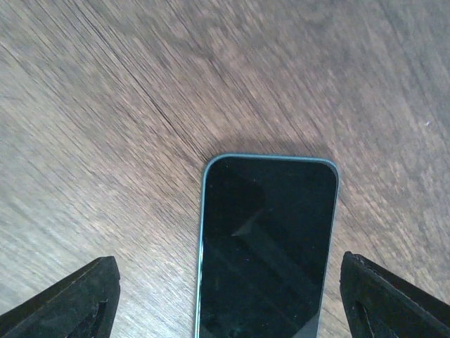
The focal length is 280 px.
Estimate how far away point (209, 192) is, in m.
0.13
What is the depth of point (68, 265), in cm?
13.3
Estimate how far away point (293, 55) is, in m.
0.13
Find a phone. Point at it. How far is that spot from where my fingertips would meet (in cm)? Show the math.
Where the fingertips would meet: at (229, 271), depth ≈ 9.5 cm
Phone: at (268, 205), depth ≈ 13.9 cm
Ahead = object depth - fingertip depth = 13.9 - 9.5 = 4.4 cm
Right of the fingertips ≈ 2.0 cm
Down from the fingertips ≈ -1.7 cm
Distance = sqrt(ahead^2 + right^2 + down^2) = sqrt(4.4^2 + 2.0^2 + (-1.7)^2) = 5.1 cm
